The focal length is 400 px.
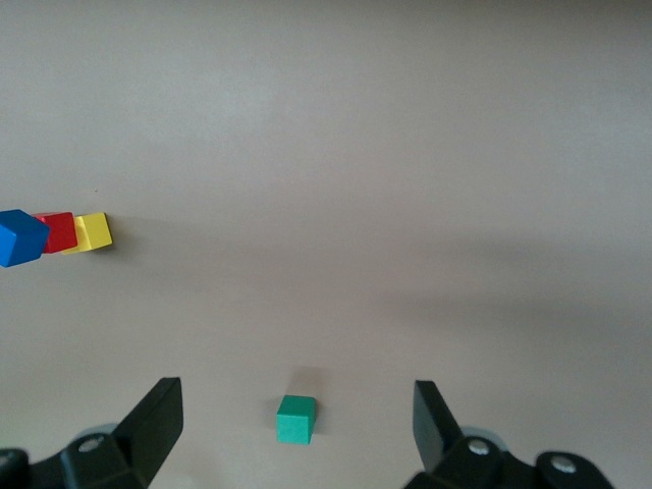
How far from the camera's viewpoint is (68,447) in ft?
0.35

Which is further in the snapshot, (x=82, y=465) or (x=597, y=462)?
(x=597, y=462)

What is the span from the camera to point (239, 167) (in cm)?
55.7

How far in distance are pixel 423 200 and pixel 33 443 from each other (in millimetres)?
815

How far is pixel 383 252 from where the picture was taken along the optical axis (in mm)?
558

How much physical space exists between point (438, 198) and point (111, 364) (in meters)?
0.59

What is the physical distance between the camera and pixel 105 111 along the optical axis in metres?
0.56

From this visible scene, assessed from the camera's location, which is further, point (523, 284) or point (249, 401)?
point (249, 401)

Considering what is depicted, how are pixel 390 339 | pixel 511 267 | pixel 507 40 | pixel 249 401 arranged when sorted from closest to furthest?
1. pixel 507 40
2. pixel 511 267
3. pixel 390 339
4. pixel 249 401

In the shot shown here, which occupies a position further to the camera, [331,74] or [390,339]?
[390,339]

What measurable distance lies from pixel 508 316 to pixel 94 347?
66.0 centimetres

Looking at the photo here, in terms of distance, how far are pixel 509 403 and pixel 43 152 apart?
797mm

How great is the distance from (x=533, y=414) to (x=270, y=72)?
619 millimetres

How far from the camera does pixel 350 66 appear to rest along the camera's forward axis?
1.672 ft

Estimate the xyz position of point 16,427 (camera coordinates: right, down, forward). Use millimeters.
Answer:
(-569, 331, 715)

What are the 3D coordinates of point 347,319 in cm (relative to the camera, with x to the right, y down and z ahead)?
(2.9, 10.9, 58.7)

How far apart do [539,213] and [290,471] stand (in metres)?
0.56

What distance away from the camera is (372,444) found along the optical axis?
0.63m

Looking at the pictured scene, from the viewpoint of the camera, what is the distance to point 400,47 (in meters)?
0.50

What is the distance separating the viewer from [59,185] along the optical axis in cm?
59.8

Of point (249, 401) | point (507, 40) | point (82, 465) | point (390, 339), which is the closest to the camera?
point (82, 465)

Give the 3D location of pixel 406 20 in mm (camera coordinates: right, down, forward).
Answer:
(98, -282, 490)

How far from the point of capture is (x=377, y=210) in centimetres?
54.6
